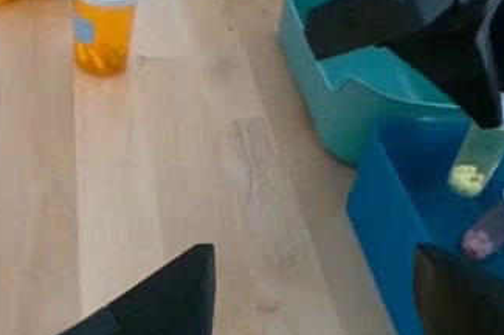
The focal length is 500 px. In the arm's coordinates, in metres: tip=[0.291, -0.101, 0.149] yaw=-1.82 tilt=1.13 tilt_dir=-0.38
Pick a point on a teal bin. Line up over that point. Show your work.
Teal bin: at (363, 90)
Spot straight below the gripper: below the image
Gap right in the image ≈ 0.075 m
Gap up in the image ≈ 0.191 m
Image right, in the arm's axes = (cos(yaw), sin(yaw)) = (cos(-1.82), sin(-1.82)) = (-0.247, -0.969)
Image up, in the arm's axes = (-sin(yaw), cos(yaw)) = (0.969, -0.247)
Move = gap right × image right + gap up × image up = 0.075 × (-0.247, -0.969) + 0.191 × (0.969, -0.247) = (0.167, -0.120) m
New position = tip + move = (0.291, -0.101) + (0.167, -0.120) = (0.458, -0.221) m
Distance to move = √(0.167² + (-0.120)²) = 0.206 m
Already lined up (within 0.02 m)? 0.206 ≥ 0.02, so no
